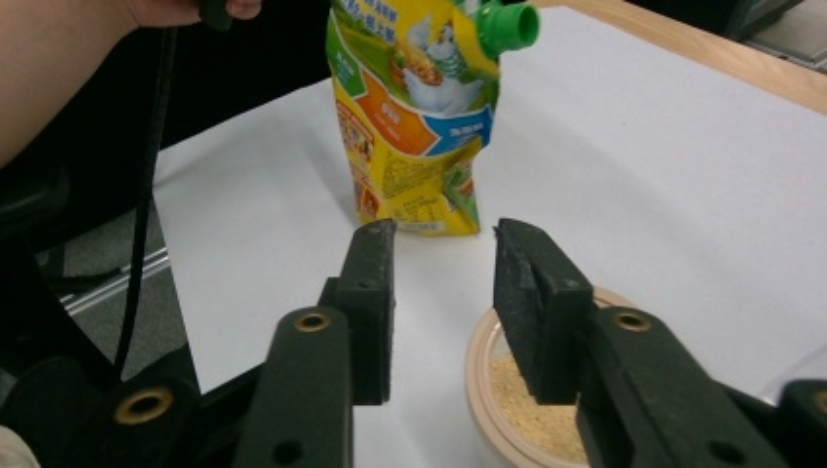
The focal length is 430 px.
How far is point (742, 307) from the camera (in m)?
0.251
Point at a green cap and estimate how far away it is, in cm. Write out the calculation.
Pixel: (508, 26)
Edge pixels: (476, 29), (539, 29)
Apparent span = 539 − 476 = 63 px
Actual span ≈ 2.5 cm
Depth = focal length × actual span ÷ apparent span = 430 × 2.5 ÷ 63 = 17.1 cm
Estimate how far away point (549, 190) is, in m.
0.333
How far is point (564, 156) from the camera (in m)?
0.352
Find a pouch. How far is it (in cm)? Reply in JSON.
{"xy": [414, 108], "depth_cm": 22.2}
